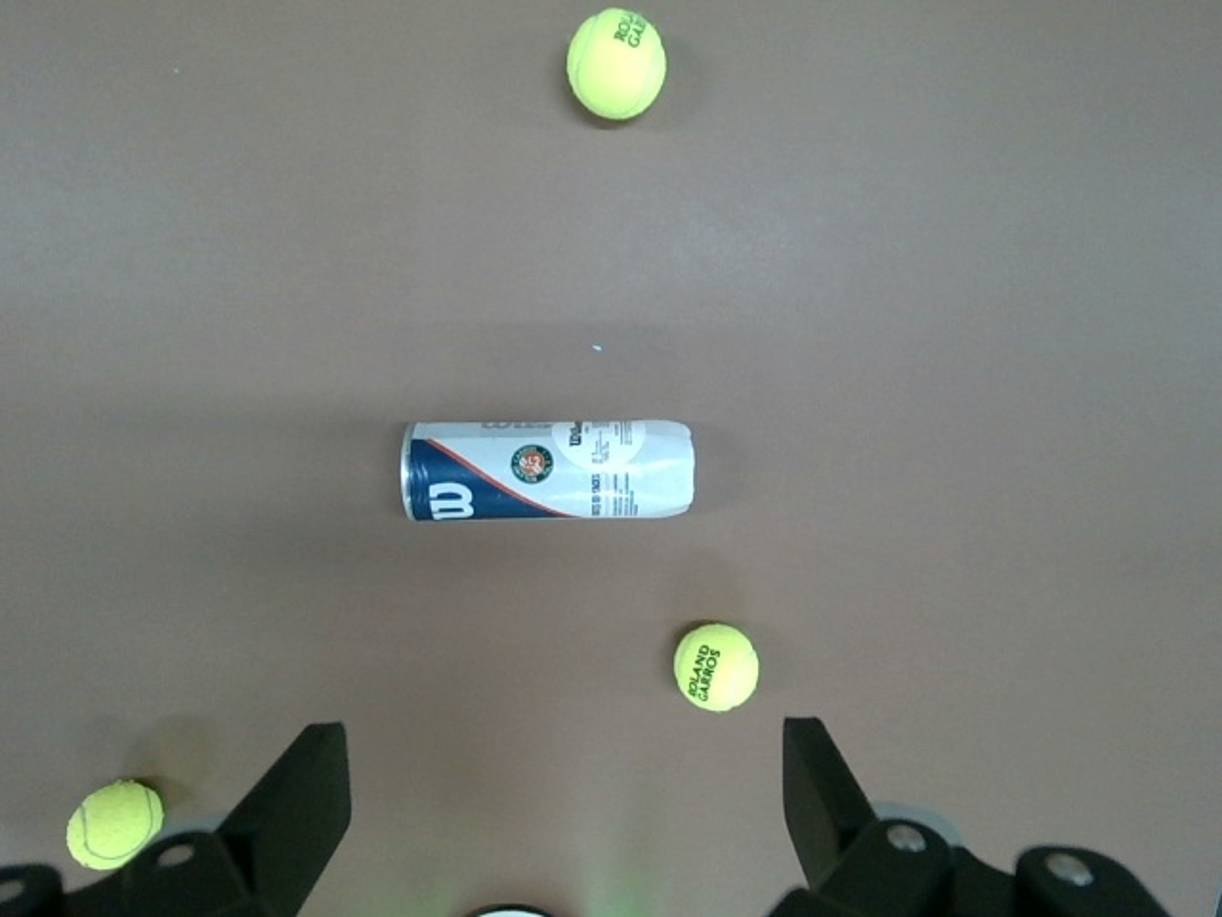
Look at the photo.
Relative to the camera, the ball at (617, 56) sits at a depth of 489 mm.
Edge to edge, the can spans 68 mm.
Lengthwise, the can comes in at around 209 mm.
